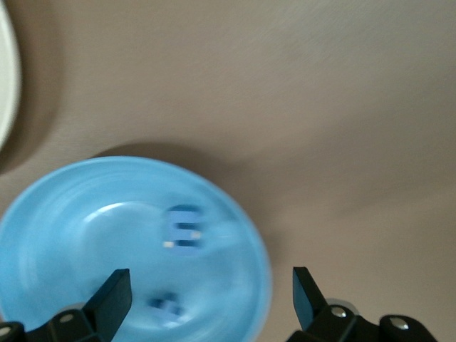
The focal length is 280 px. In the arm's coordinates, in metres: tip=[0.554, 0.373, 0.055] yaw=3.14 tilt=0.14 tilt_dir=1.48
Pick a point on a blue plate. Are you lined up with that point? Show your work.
Blue plate: pixel (102, 215)
Going straight down, the gripper lands at: (215, 234)
Gap right in the image ~ -0.086 m
Gap up in the image ~ 0.017 m
Image right, in the arm's axes = (cos(yaw), sin(yaw)) = (cos(3.14), sin(3.14)) = (-1.000, 0.002)
Image up, in the arm's axes = (-sin(yaw), cos(yaw)) = (-0.002, -1.000)
Move = gap right * image right + gap up * image up = -0.086 * (-1.000, 0.002) + 0.017 * (-0.002, -1.000) = (0.086, -0.017) m
Goal = tip + move = (0.554, 0.373) + (0.086, -0.017) = (0.640, 0.356) m
Distance to move = sqrt(0.086**2 + (-0.017)**2) = 0.088 m
Lined up (within 0.02 m)? 0.088 >= 0.02, so no
